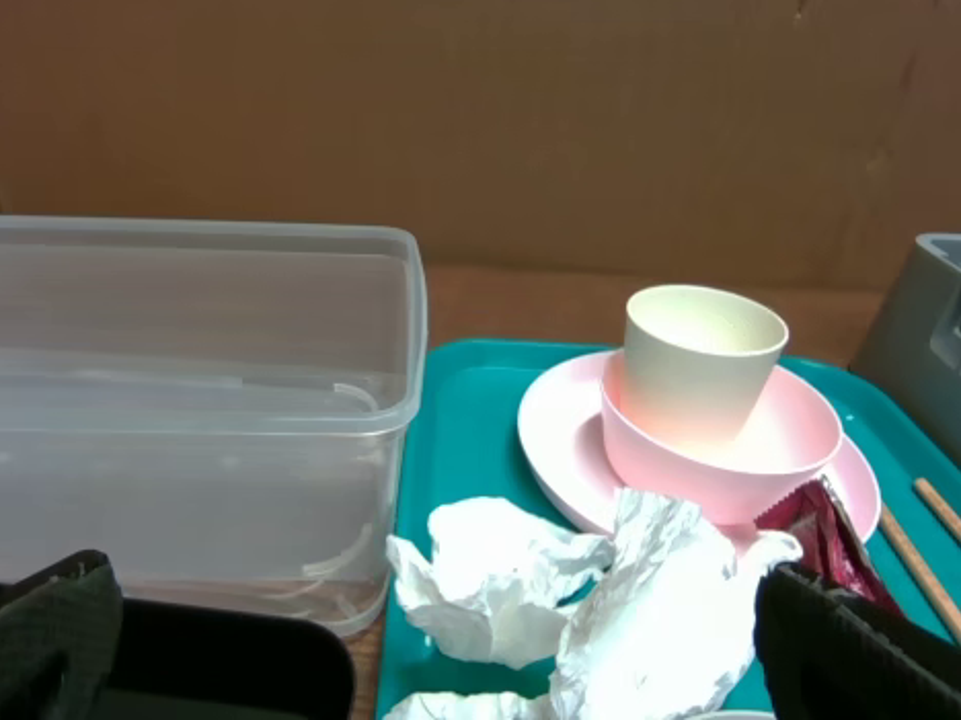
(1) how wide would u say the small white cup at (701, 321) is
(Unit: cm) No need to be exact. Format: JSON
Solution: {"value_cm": 7}
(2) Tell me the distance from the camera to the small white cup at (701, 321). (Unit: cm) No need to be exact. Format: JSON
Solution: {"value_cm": 35}
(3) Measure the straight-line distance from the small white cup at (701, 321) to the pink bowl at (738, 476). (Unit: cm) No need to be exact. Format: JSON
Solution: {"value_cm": 9}
